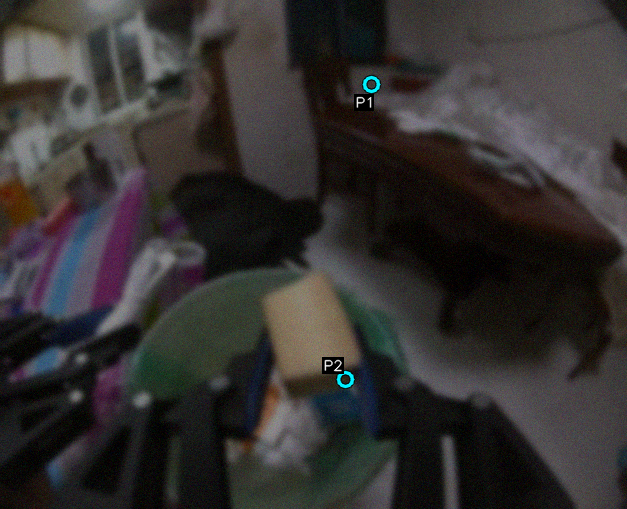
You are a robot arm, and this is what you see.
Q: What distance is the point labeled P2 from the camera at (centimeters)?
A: 9.2 cm
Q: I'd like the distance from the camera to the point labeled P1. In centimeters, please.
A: 147.4 cm
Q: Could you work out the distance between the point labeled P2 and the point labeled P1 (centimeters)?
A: 186.8 cm
